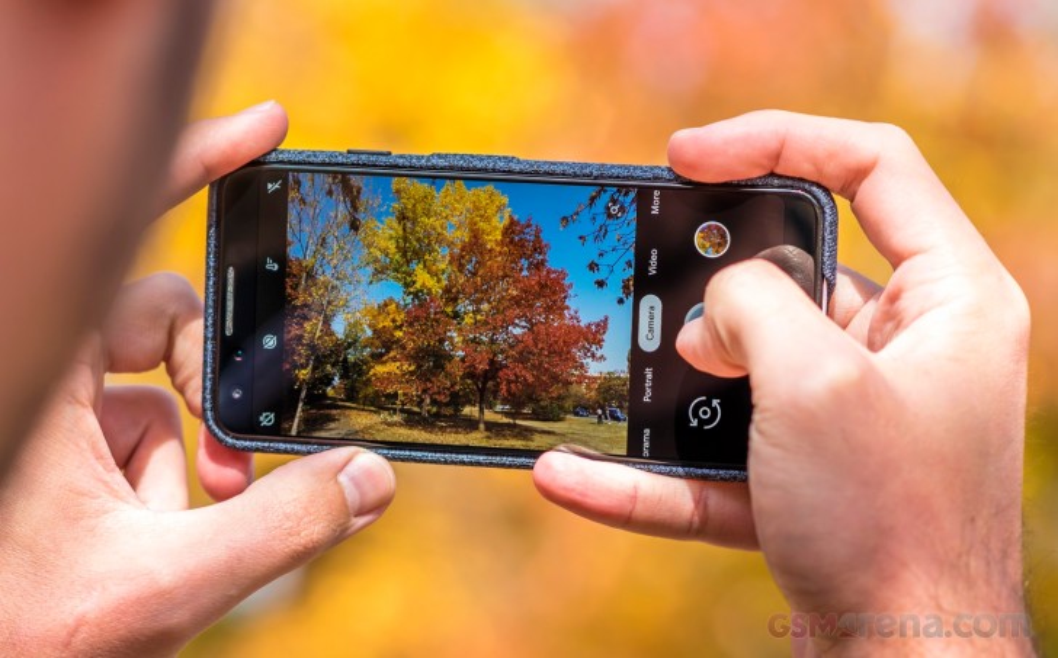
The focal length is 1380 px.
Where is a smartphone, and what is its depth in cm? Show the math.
Location: (483, 308)
Opposite edges: (208, 308), (823, 304)
Size in pixels = √((823 - 208)² + (308 - 304)²) = 615 px
Real size ≈ 15.5 cm
Distance from the camera = focal length × real size / size in pixels = 1380 × 15.5 / 615 = 34.8 cm
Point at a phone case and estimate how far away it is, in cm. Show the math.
Location: (473, 167)
Opposite edges: (207, 329), (834, 233)
Size in pixels = √((834 - 207)² + (329 - 233)²) = 634 px
Real size ≈ 16.1 cm
Distance from the camera = focal length × real size / size in pixels = 1380 × 16.1 / 634 = 35.0 cm
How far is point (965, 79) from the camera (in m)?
0.45
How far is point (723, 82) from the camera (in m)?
0.46
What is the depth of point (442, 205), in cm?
35.0
